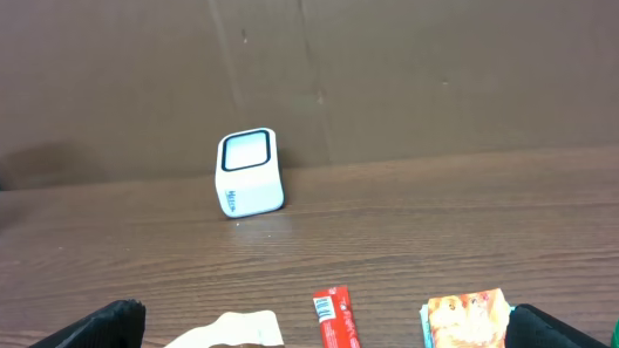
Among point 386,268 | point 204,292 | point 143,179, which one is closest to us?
point 386,268

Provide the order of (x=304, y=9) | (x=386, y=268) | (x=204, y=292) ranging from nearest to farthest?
1. (x=386, y=268)
2. (x=204, y=292)
3. (x=304, y=9)

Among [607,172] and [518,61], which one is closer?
[607,172]

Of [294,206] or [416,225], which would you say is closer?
[416,225]

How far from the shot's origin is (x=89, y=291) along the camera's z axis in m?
0.451

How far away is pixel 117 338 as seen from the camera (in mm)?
86

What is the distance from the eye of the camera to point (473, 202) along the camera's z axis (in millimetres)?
456

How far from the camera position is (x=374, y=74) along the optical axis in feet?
1.860

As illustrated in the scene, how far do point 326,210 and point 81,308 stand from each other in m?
0.304

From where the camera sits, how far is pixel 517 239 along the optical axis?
1.235 ft

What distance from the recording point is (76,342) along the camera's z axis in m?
0.073

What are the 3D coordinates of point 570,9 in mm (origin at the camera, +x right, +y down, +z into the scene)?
(330, -208, 467)

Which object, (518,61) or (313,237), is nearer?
(313,237)

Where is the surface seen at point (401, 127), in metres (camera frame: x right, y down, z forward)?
(0.144, -0.073, 0.591)

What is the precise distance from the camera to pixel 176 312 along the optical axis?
0.384m

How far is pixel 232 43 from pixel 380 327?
1.567ft

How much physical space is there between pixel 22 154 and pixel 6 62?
199 millimetres

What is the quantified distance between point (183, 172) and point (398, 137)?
413 millimetres

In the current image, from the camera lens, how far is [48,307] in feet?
1.430

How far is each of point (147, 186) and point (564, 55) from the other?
0.710 m

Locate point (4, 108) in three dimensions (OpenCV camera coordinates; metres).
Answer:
(-0.618, -0.133, 0.794)

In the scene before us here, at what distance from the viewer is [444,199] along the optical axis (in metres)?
0.472

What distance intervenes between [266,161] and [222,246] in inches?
5.17
